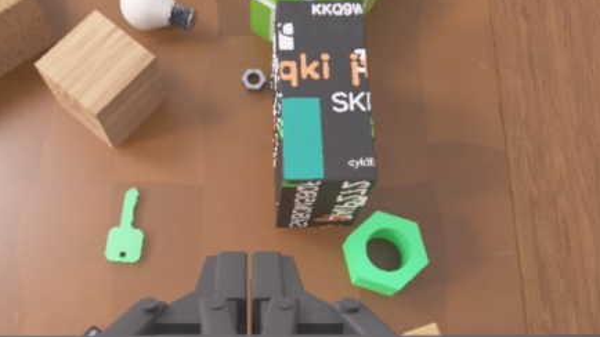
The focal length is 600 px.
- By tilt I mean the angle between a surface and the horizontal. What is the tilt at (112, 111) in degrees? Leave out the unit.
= 90
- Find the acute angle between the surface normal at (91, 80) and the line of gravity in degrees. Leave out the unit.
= 0
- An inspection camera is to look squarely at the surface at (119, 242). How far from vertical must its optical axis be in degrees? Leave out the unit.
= 0
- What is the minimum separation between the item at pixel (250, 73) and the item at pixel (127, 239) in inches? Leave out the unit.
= 3.6
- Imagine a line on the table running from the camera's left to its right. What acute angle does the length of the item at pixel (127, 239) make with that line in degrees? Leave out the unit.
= 86
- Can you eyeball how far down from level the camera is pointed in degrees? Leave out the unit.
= 68
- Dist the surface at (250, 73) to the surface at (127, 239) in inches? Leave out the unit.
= 4.9
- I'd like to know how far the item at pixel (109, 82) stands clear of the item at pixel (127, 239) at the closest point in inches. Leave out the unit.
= 1.1
